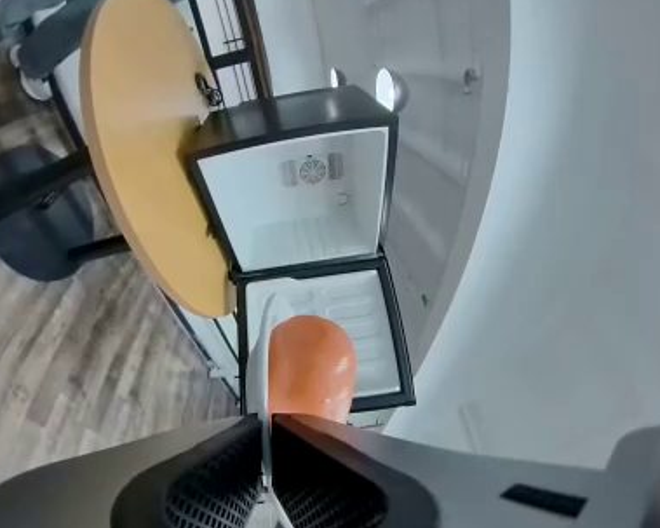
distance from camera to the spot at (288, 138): 20 inches
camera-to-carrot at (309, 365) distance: 5 inches
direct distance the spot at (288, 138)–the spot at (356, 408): 25 inches
